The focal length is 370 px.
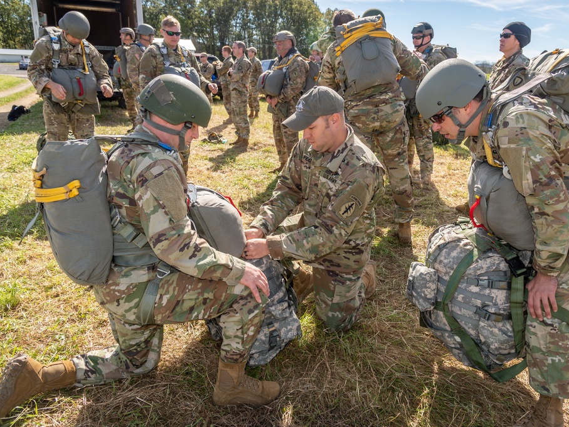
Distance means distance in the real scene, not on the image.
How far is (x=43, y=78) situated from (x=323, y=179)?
469 centimetres

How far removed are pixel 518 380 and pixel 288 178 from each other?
2430 mm

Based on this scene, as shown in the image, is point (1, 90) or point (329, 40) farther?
point (1, 90)

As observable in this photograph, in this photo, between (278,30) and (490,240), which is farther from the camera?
(278,30)

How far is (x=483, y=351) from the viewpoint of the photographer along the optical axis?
8.43ft

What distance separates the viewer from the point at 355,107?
4.57 m

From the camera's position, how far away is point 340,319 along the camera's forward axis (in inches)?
125

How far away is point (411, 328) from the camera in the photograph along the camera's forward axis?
3.32 metres

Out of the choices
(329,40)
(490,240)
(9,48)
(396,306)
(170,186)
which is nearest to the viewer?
(170,186)

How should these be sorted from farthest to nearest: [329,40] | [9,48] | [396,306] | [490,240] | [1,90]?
[9,48]
[1,90]
[329,40]
[396,306]
[490,240]

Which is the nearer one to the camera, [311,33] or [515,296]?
[515,296]

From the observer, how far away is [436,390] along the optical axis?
8.79 feet

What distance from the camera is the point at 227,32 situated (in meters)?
54.8

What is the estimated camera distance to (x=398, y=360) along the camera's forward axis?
293 centimetres

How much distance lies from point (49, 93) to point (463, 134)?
19.0 feet

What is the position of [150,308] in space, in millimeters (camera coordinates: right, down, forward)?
(-811, 578, 2293)

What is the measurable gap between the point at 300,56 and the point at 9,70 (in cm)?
3482

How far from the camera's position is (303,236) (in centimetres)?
284

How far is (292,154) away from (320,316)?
4.86 ft

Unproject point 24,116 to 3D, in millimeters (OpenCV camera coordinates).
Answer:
(-8196, -3054, 11974)

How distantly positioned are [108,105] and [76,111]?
30.6ft

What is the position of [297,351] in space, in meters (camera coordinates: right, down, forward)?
(0.11, 1.12, 3.03)

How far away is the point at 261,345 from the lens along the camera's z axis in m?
2.85
